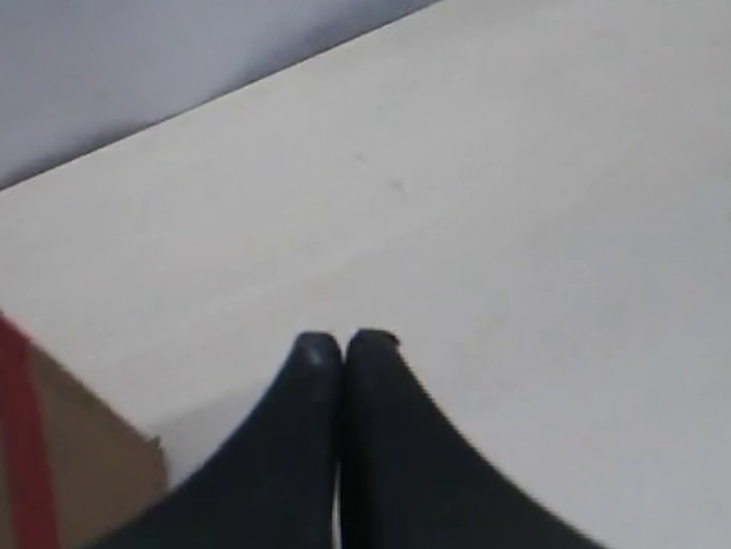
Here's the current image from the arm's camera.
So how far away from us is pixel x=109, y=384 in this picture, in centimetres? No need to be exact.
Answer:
Looks like 42cm.
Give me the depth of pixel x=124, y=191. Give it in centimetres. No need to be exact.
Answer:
Roughly 50cm from the viewpoint.
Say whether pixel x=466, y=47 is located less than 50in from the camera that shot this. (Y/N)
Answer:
Y
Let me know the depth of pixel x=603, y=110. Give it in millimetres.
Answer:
It's about 464mm away.
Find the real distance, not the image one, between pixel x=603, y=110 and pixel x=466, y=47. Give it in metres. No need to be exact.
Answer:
About 0.10m, straight-line.
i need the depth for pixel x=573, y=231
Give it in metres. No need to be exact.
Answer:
Estimated at 0.42m.
